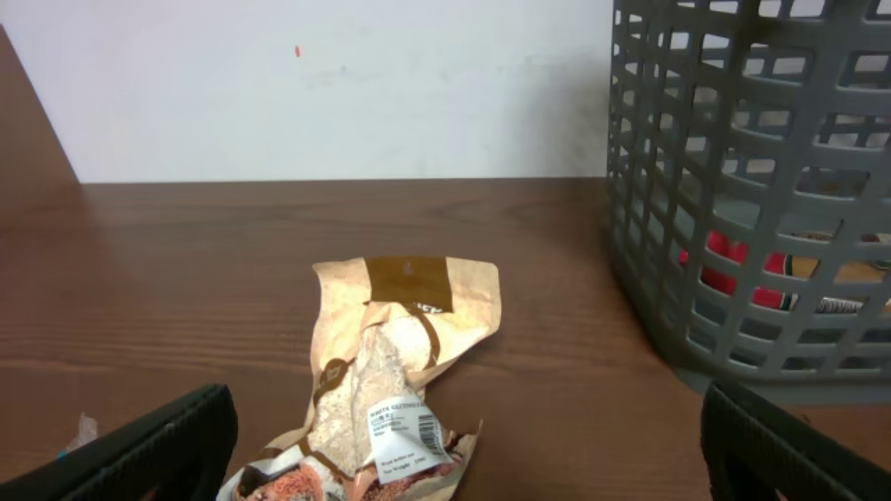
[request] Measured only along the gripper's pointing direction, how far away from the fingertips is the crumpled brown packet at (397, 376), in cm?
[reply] Around 13.8 cm forward.
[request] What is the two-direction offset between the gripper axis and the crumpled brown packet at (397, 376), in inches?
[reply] Move the gripper 1.2 in left and 4.4 in down.
